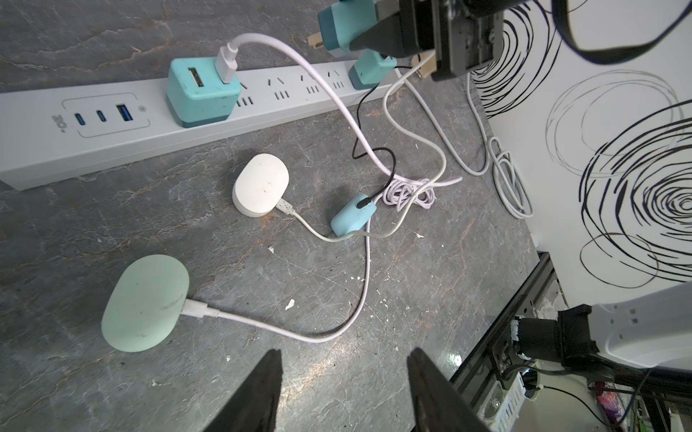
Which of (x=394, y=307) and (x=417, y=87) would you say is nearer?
(x=394, y=307)

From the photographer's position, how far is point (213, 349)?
196 millimetres

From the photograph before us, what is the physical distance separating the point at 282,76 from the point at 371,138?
0.149 metres

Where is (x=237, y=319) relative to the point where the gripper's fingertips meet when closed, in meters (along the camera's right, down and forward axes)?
(-0.091, 0.030, 0.112)

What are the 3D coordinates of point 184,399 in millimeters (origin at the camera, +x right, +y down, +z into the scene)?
(-119, 126, 180)

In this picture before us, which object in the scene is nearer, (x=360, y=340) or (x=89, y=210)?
(x=89, y=210)

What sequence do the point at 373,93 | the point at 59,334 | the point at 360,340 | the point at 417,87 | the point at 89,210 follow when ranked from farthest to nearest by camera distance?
1. the point at 417,87
2. the point at 373,93
3. the point at 360,340
4. the point at 89,210
5. the point at 59,334

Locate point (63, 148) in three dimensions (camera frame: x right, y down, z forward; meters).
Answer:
(-0.175, -0.042, 0.151)

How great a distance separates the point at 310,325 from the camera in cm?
24.4

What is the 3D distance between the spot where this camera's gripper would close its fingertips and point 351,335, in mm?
186

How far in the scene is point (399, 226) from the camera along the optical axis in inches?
13.39

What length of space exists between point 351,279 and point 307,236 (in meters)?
0.071

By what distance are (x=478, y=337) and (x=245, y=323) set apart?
0.366m

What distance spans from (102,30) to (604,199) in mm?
851

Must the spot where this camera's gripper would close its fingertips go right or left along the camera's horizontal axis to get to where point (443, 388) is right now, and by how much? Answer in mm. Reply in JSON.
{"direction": "right", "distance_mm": 29}

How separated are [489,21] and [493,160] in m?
0.473

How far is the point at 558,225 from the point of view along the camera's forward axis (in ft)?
1.976

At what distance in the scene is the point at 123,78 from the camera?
20.3 cm

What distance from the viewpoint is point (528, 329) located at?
1.354ft

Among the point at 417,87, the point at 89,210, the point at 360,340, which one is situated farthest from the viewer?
the point at 417,87

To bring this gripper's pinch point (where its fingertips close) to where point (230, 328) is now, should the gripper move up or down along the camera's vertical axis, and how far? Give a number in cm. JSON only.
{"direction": "down", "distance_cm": 3.7}

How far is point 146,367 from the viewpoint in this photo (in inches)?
6.78

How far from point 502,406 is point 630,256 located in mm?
447

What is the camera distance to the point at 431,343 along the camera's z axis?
1.089 feet

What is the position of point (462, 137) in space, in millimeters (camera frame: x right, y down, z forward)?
(255, -164, 518)

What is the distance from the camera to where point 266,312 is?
0.224 m

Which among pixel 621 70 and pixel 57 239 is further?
pixel 621 70
